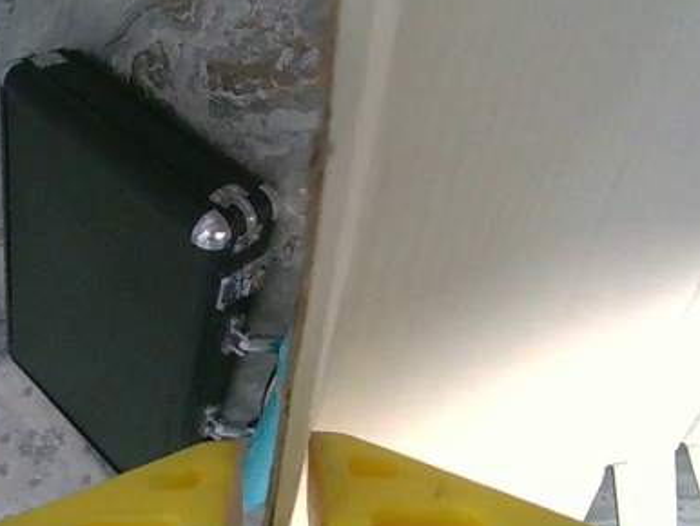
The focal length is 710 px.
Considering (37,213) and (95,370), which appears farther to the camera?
(95,370)

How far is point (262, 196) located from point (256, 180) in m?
0.021

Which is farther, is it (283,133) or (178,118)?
(178,118)

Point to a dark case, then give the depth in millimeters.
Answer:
(102, 256), 436 millimeters

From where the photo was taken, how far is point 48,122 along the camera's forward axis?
41.2 centimetres

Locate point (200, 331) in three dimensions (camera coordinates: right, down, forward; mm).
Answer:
(-89, 40, 417)

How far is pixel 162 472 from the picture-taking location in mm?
81

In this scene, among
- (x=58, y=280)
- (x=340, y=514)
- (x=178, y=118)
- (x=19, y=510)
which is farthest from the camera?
(x=19, y=510)

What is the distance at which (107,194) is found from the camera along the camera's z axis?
403mm

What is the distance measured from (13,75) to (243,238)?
0.191 m

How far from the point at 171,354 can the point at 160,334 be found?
1.4 centimetres

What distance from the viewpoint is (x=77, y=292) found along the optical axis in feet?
1.564

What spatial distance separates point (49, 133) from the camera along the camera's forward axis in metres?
0.414

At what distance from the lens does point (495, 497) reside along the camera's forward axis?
0.077 m

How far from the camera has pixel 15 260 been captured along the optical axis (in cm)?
51.7

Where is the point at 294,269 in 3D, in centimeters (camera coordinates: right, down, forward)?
(-3.5, 0.3, 43.5)

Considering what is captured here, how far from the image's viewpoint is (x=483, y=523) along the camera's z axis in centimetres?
7.3

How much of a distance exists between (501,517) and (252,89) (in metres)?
0.349
